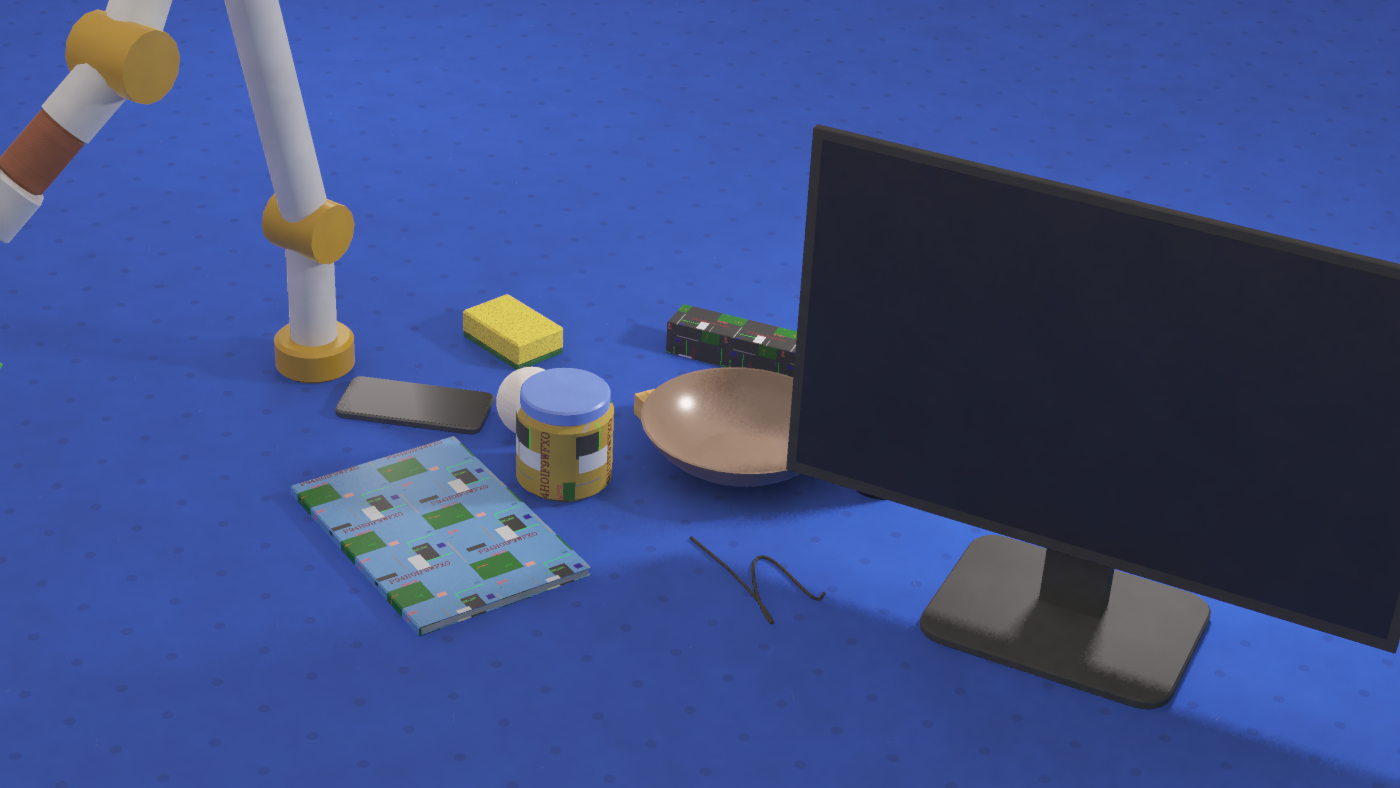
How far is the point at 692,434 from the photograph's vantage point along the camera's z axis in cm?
211.3

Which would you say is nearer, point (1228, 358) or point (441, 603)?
point (1228, 358)

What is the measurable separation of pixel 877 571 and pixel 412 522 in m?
0.415

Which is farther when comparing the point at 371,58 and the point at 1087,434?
the point at 371,58

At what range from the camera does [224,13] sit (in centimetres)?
298.2

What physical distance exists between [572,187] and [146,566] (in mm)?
845

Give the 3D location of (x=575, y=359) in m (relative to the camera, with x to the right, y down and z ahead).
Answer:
(-0.126, -0.035, 2.236)

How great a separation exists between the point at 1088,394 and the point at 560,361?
0.645 m

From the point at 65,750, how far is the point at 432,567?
1.162 feet

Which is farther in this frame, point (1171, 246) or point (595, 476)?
point (595, 476)

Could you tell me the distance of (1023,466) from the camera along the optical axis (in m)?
1.835

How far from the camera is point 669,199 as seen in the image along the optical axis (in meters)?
2.559

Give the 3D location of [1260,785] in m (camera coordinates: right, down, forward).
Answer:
(0.439, 0.306, 1.723)

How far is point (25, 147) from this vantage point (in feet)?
5.635

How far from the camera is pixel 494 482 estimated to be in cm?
202.1

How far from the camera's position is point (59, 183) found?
2.522m

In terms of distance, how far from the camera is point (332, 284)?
2147mm
